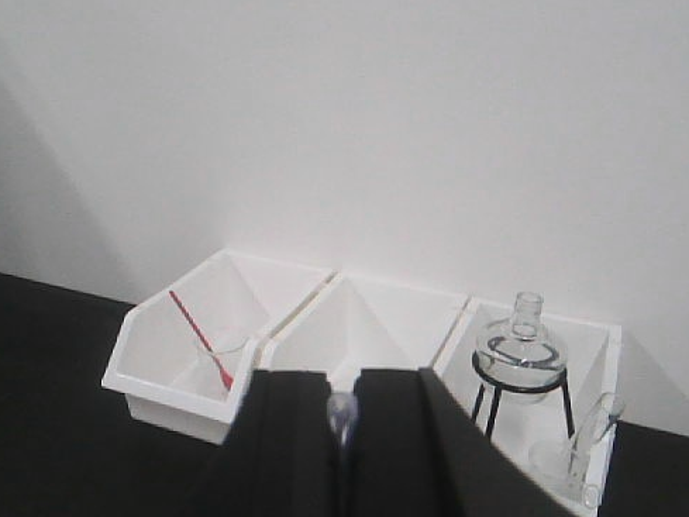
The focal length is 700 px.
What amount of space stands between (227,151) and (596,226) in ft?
1.384

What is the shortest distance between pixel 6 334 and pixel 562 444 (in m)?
0.684

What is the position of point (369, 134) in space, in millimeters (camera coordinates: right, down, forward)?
(27, -134, 747)

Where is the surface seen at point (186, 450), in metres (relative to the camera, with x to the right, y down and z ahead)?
(-0.158, 0.192, 0.704)

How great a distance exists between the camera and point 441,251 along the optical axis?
768 mm

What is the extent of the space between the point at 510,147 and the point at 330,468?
0.639 m

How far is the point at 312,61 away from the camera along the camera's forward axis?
29.11 inches

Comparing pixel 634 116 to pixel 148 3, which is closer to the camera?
pixel 634 116

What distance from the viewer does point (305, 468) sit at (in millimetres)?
93

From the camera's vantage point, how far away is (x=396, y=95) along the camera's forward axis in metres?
0.718

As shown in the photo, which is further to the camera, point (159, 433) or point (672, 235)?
point (159, 433)

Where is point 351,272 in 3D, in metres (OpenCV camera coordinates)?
(0.008, 0.017, 0.826)

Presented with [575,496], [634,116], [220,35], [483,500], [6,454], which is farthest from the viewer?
[220,35]

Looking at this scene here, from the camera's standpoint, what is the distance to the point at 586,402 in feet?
2.152

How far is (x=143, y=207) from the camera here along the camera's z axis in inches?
35.68

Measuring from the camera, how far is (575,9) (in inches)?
24.63

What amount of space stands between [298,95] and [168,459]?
403 millimetres

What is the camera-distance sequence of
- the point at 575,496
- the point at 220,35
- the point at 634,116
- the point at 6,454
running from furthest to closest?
the point at 220,35 > the point at 6,454 > the point at 634,116 > the point at 575,496

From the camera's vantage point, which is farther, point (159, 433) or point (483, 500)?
point (159, 433)

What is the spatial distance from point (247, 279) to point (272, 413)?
77.2 cm

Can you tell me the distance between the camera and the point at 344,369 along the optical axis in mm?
822

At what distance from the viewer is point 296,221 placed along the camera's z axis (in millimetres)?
826

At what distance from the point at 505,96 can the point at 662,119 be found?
5.63 inches
